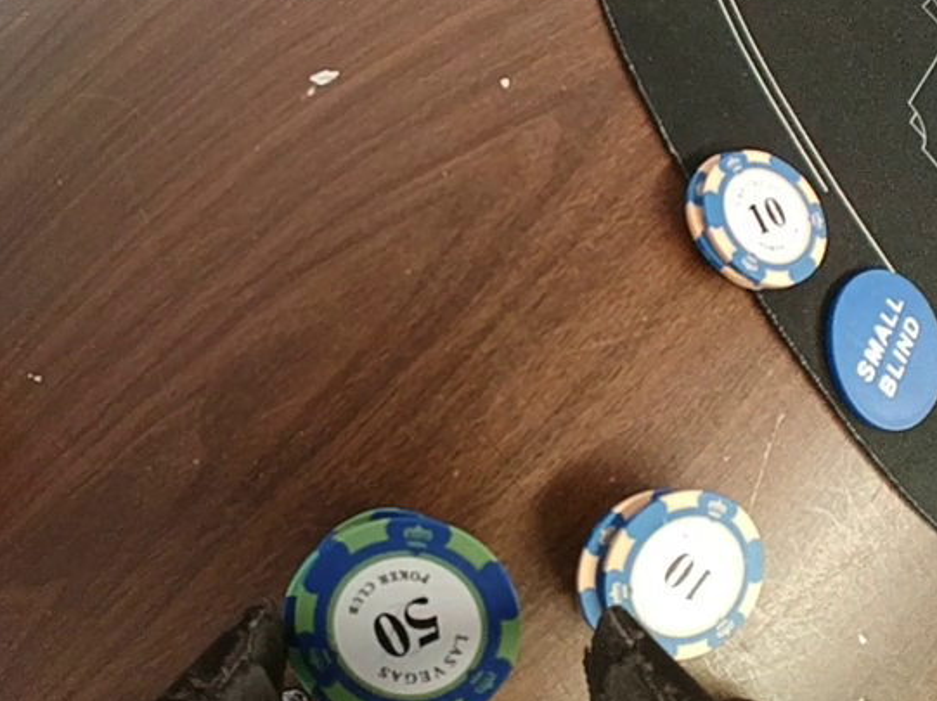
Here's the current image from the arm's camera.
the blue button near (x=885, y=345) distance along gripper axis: 0.061 meters
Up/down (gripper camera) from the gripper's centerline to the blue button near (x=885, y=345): up
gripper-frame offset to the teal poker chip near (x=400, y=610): left: 0.006 meters, up: 0.010 meters, back: 0.001 meters
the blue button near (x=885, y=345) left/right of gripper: right
